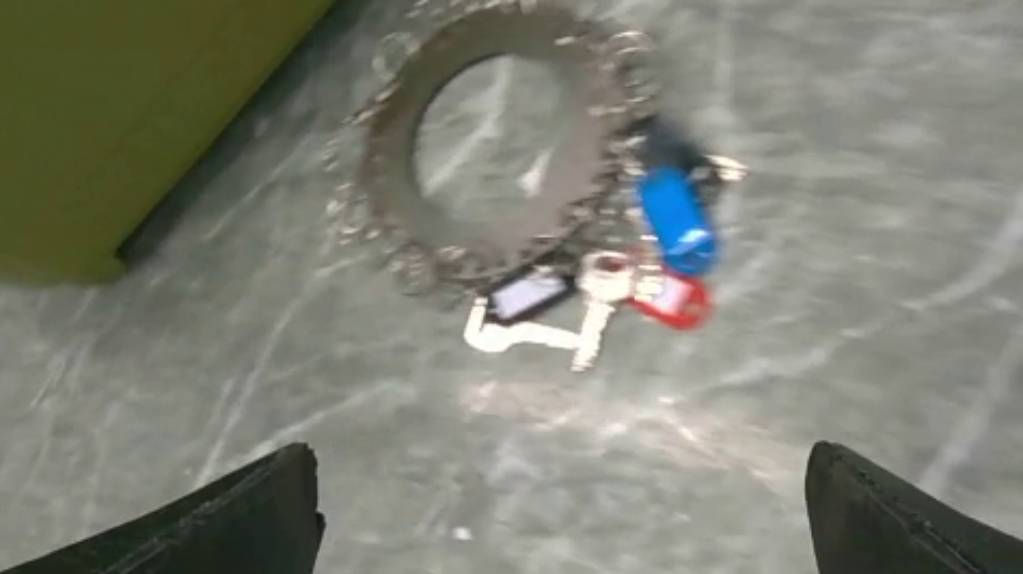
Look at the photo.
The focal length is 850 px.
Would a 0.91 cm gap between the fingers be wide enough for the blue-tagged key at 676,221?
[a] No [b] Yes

[a]

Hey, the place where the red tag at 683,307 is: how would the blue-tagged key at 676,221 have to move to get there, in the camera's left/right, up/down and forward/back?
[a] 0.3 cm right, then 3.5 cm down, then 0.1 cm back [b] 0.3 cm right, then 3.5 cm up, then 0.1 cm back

[a]

